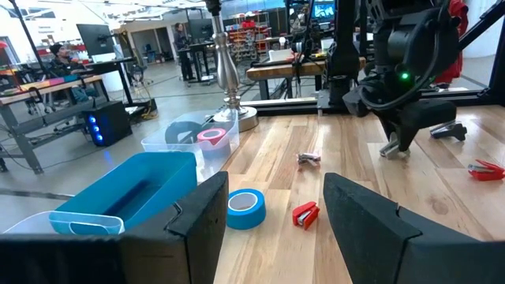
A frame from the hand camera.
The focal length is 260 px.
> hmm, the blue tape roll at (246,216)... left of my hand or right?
left
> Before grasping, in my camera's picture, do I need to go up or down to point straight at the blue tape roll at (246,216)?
down
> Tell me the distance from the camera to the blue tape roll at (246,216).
34.7 centimeters
